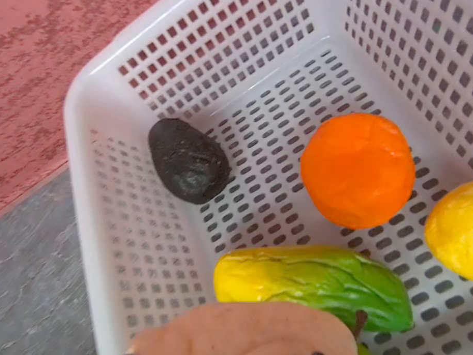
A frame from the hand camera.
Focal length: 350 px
Give a pixel on the yellow-green elongated fruit, and its distance along the optical axis in millimeters. It may not be in the frame, in which case answer 'NOT_FOUND'.
=> (x=312, y=285), 208 mm
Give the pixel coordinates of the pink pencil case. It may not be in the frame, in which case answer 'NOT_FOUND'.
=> NOT_FOUND
Point to the white basket, then give the depth in millimeters. It may not be in the frame, in which case answer 'NOT_FOUND'.
=> (x=79, y=176), 249 mm
What's the minimum gripper opening that fits around the dark avocado? It may not be in the frame, in which case answer 'NOT_FOUND'.
=> Roughly 51 mm.
